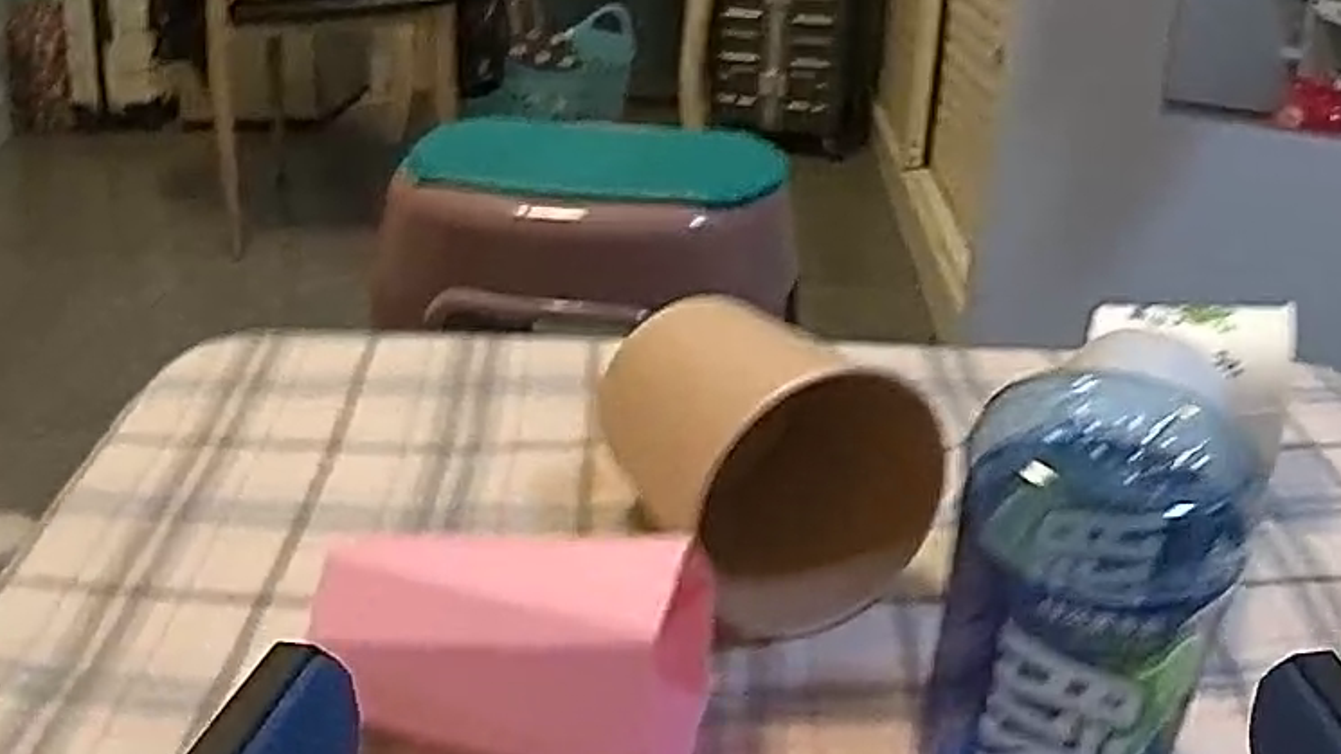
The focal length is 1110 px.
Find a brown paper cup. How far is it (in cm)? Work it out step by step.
Position in the image: (776, 468)
Edges: (665, 307), (886, 593)
Span in pixels = √((886 - 665)² + (593 - 307)²) = 361 px
True span ≈ 11.7 cm
Distance = focal length · true span / span in pixels = 1110 · 11.7 / 361 = 36.0 cm
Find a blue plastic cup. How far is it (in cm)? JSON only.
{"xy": [1088, 609], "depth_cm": 22.5}
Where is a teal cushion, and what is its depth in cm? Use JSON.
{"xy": [594, 161], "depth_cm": 88.1}
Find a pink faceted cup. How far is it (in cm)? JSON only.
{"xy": [521, 684], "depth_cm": 24.7}
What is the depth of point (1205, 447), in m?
0.23
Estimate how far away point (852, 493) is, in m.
0.37
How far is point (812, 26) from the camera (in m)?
2.37
